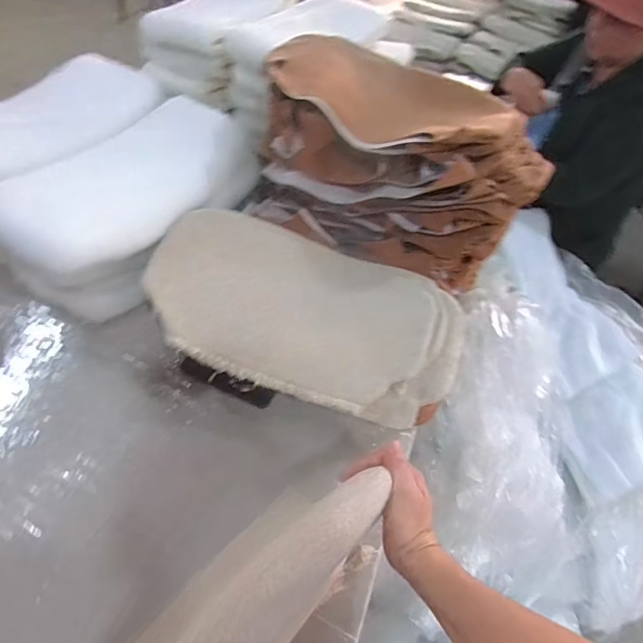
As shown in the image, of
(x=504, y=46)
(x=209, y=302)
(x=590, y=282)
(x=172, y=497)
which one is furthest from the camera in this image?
(x=504, y=46)

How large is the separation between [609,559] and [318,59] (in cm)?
111.2

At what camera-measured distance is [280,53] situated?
0.83 meters

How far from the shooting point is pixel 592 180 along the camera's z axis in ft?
4.67

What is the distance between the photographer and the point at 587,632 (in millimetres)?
885

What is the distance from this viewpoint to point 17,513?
59.7 centimetres

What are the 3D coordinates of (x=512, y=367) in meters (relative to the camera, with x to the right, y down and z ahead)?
(0.351, 0.085, 0.847)

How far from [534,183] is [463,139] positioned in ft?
0.58

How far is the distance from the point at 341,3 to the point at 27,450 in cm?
112.4

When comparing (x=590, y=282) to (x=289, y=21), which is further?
(x=590, y=282)

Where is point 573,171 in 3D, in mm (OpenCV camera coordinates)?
(781, -464, 1428)

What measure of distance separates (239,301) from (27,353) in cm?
37.0

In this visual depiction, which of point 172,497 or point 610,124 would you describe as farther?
point 610,124

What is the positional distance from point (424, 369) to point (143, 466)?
0.43 metres

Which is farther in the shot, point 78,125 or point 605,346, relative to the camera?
point 605,346

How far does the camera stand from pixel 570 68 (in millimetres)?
1220

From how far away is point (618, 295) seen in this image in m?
1.27

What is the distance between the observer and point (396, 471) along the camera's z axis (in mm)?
515

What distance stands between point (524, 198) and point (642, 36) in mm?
656

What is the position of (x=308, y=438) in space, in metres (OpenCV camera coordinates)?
(-0.021, 0.184, 0.725)

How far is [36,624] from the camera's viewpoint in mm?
533

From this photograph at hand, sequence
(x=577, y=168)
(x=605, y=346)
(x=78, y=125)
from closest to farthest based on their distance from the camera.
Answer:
(x=78, y=125)
(x=605, y=346)
(x=577, y=168)

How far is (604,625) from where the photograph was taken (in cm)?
89.8
